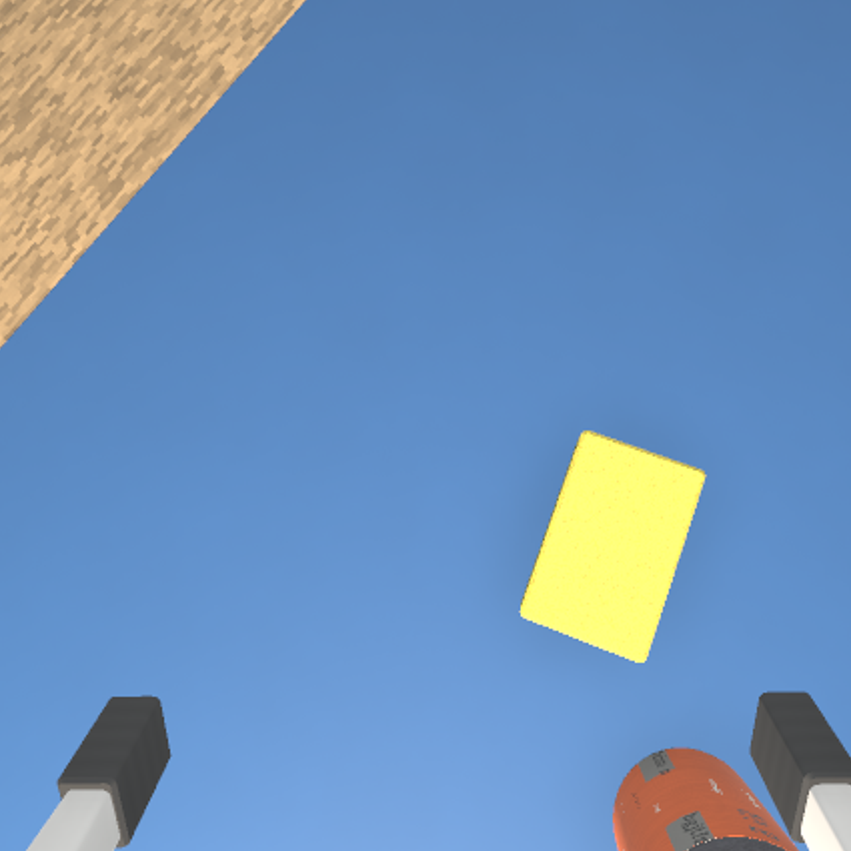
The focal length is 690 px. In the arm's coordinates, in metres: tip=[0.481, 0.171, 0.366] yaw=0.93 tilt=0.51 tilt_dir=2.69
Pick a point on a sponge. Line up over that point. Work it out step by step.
Sponge: pixel (613, 545)
Where the gripper would land: (513, 569)
Error right in the picture ≈ 0.051 m
Error up in the picture ≈ 0.015 m
Picture right, in the arm's axes = (cos(yaw), sin(yaw)) = (cos(0.93), sin(0.93)) = (0.598, 0.802)
Picture up, in the arm's axes = (-sin(yaw), cos(yaw)) = (-0.802, 0.598)
Move = error right · picture right + error up · picture up = 0.051 · (0.598, 0.802) + 0.015 · (-0.802, 0.598) = (0.018, 0.050) m
New position = tip + move = (0.481, 0.171) + (0.018, 0.050) = (0.499, 0.221) m
Length of the move = √(0.018² + 0.050²) = 0.053 m
Lined up before moving (within 0.02 m)? 0.053 ≥ 0.02, so no
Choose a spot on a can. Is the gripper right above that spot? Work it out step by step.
Can: pixel (699, 827)
Where the gripper would land: (513, 569)
Error right in the picture ≈ 0.074 m
Error up in the picture ≈ -0.093 m
Picture right, in the arm's axes = (cos(yaw), sin(yaw)) = (cos(0.93), sin(0.93)) = (0.598, 0.802)
Picture up, in the arm's axes = (-sin(yaw), cos(yaw)) = (-0.802, 0.598)
Move = error right · picture right + error up · picture up = 0.074 · (0.598, 0.802) + (-0.093) · (-0.802, 0.598) = (0.119, 0.004) m
New position = tip + move = (0.481, 0.171) + (0.119, 0.004) = (0.600, 0.175) m
Length of the move = √(0.119² + 0.004²) = 0.119 m
Lined up (within 0.02 m)? 0.119 ≥ 0.02, so no
